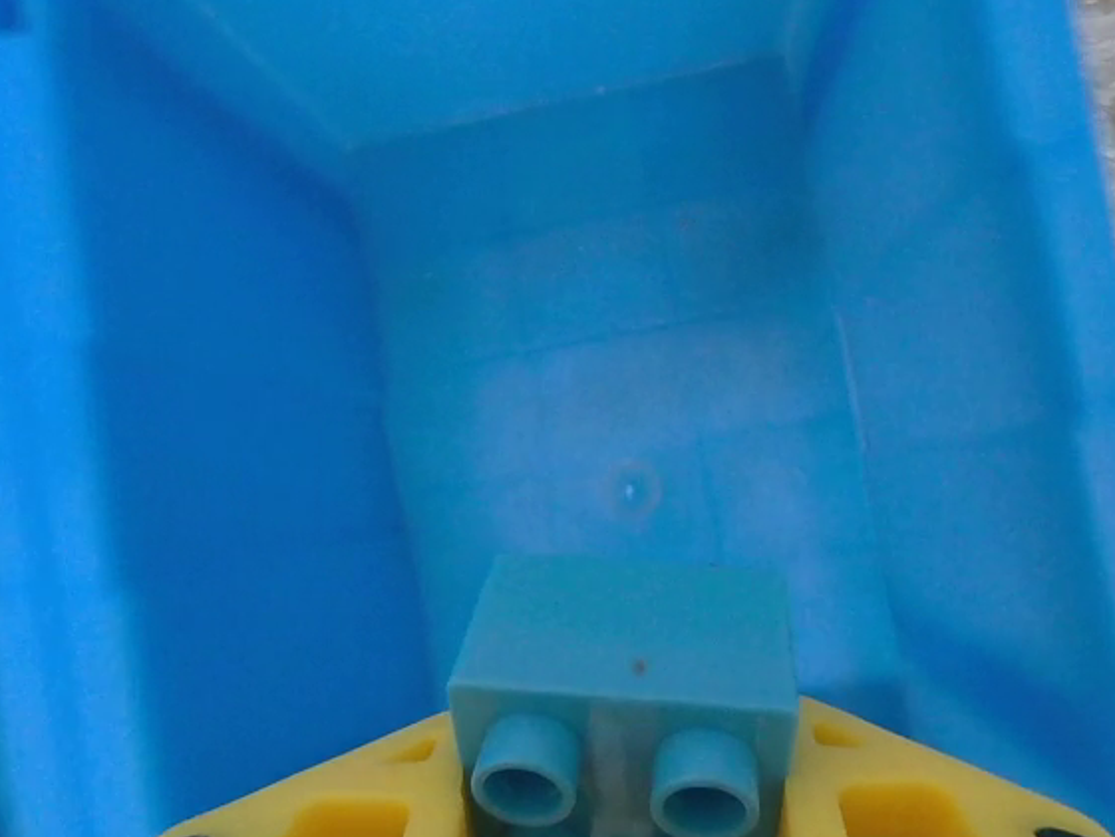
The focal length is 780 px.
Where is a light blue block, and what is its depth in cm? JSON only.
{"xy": [658, 663], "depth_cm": 7.1}
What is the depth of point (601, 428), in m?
0.21
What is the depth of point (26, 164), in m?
0.11
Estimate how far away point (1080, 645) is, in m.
0.11
